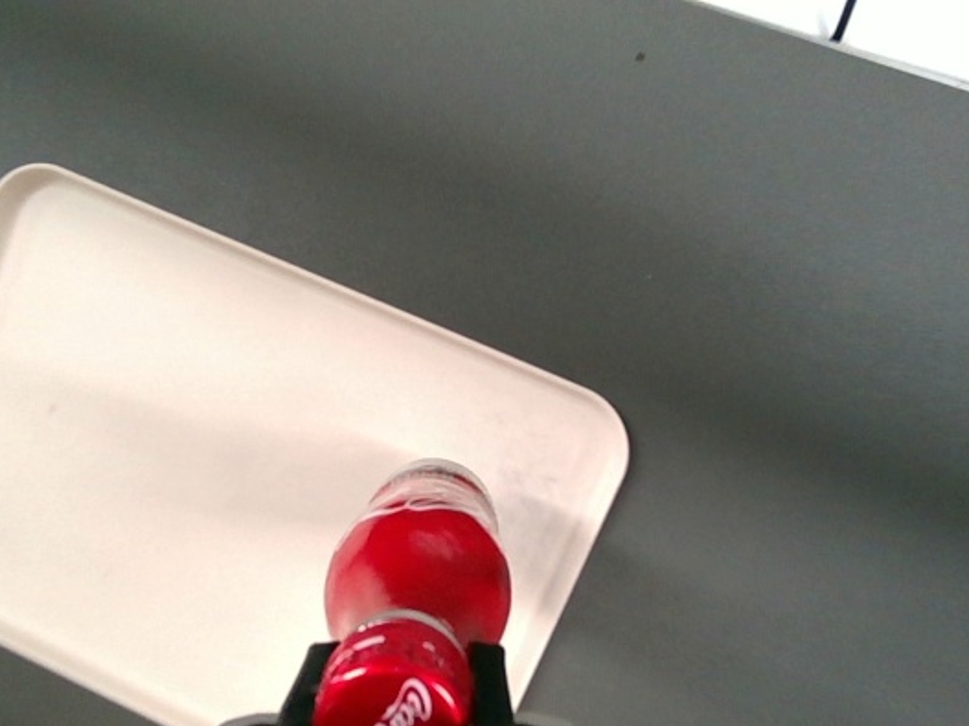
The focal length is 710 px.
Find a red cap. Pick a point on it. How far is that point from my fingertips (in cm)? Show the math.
Where the fingertips would meet: pixel (396, 685), depth ≈ 15.5 cm
Red cap: pixel (392, 708), depth ≈ 11.9 cm
Ahead = object depth - fingertip depth = 11.9 - 15.5 = -3.6 cm
Right of the fingertips ≈ 0.2 cm
Down from the fingertips ≈ -0.8 cm
Total distance = √(ahead² + right² + down²) = √((-3.6)² + 0.2² + (-0.8)²) = 3.7 cm
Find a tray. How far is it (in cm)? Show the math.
Location: (160, 421)
Edges: (147, 715), (329, 281)
Size in the image = √((329 - 147)² + (715 - 281)²) = 471 px
Physical size ≈ 27.2 cm
Depth = focal length × physical size / size in the image = 710 × 27.2 / 471 = 41.0 cm
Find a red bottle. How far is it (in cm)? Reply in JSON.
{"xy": [418, 579], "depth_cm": 17.1}
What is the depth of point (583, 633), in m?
0.382
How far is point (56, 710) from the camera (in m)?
0.421
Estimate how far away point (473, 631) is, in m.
0.169
